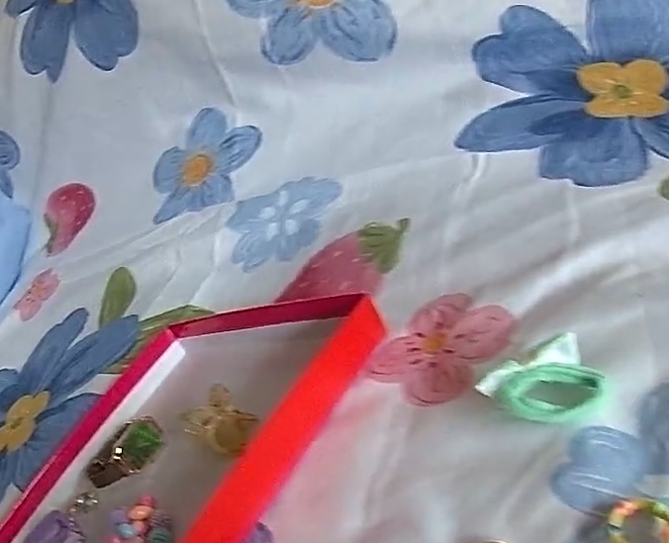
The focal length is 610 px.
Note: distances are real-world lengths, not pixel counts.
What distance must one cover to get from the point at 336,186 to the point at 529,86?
0.191m

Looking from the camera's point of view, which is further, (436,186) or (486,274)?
(436,186)

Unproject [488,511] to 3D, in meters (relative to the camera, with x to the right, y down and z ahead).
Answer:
(0.059, 0.091, 0.215)

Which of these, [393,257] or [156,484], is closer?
[156,484]

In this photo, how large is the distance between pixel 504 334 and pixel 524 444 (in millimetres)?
75

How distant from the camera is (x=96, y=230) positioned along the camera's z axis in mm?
723

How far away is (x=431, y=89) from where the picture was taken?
55.4 centimetres

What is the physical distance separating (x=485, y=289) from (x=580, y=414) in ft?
0.384

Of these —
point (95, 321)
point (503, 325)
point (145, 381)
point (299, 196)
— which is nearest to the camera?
point (503, 325)

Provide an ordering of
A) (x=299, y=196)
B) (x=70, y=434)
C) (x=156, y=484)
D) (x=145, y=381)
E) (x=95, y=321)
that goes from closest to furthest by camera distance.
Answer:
(x=156, y=484), (x=70, y=434), (x=145, y=381), (x=299, y=196), (x=95, y=321)

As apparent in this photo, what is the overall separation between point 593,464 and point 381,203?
30.6 centimetres

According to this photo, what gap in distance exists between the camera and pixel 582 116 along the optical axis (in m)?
0.459

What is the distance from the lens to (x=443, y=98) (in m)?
0.549

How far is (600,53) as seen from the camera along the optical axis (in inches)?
19.08

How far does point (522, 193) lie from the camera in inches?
15.72

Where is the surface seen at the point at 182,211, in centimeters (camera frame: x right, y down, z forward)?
(-16.1, -7.0, 64.2)

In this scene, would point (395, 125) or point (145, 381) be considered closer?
point (145, 381)

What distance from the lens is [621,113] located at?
442 millimetres

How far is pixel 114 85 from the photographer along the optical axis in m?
0.663

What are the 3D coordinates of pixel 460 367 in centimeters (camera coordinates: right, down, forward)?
(6.3, 4.7, 29.7)

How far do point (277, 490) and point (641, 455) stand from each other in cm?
16.6

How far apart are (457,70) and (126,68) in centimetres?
36.3

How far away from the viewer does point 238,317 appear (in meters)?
0.424
